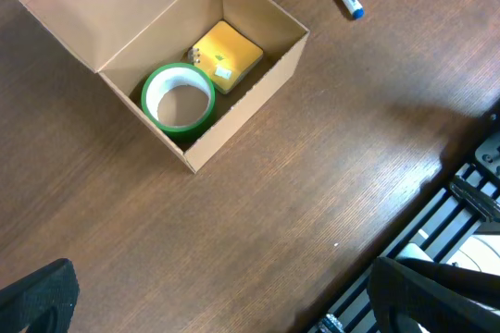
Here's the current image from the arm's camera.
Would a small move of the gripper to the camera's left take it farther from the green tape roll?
no
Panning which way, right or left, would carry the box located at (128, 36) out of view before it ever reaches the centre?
right
